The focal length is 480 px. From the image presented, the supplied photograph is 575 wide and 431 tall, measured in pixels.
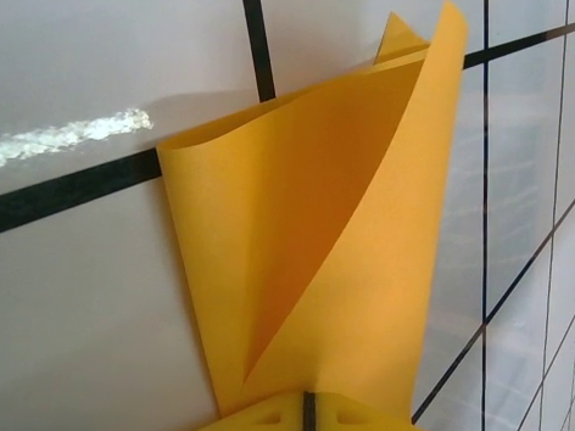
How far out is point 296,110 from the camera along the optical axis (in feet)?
0.270

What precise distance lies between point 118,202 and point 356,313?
0.049 m

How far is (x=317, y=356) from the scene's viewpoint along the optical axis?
0.088 metres

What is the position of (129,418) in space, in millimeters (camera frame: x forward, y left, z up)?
(68, 23, -29)

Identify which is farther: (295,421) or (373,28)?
(373,28)

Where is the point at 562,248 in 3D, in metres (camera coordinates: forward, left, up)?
(0.277, -0.162, -0.020)

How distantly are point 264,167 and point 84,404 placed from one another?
0.140ft

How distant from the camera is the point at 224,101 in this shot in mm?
75

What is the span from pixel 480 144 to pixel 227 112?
109 millimetres

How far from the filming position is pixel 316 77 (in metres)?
0.091

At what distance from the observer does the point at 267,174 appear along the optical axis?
7.8 cm

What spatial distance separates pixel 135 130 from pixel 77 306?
24mm

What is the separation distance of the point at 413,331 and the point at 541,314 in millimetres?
193

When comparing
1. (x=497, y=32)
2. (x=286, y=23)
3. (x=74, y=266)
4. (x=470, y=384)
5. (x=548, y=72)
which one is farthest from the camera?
(x=548, y=72)

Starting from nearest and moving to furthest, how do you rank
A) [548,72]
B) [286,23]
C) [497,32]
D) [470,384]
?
1. [286,23]
2. [497,32]
3. [470,384]
4. [548,72]

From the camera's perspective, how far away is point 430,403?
0.504 ft

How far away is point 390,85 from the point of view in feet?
0.321

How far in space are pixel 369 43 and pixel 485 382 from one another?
157 mm

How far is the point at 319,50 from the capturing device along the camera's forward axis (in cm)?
9.1

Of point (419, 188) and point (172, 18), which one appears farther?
point (419, 188)

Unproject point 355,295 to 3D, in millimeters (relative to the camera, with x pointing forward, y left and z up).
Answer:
(91, -13, -15)

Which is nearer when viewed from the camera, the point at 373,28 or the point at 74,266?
the point at 74,266

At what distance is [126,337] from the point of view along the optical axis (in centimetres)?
6.7
